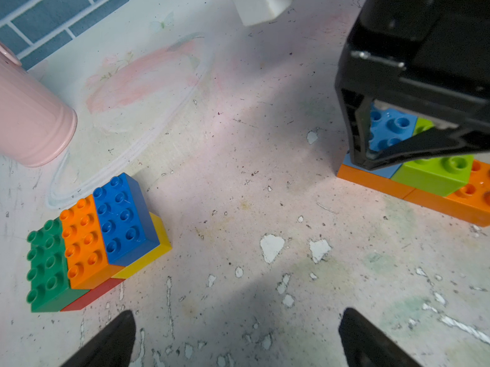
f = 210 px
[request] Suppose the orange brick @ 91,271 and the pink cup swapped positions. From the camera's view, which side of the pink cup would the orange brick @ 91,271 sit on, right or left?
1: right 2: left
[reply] 2: left
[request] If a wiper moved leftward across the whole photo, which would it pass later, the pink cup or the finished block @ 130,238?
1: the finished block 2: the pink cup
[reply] 2: the pink cup
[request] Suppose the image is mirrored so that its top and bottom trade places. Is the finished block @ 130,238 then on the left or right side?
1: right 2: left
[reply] 2: left
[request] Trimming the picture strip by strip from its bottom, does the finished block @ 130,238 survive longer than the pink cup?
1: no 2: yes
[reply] 1: no
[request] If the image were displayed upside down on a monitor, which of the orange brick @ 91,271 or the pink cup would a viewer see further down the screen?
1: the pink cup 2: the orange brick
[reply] 1: the pink cup
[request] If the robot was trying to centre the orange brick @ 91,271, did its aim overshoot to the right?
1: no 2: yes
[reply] 2: yes
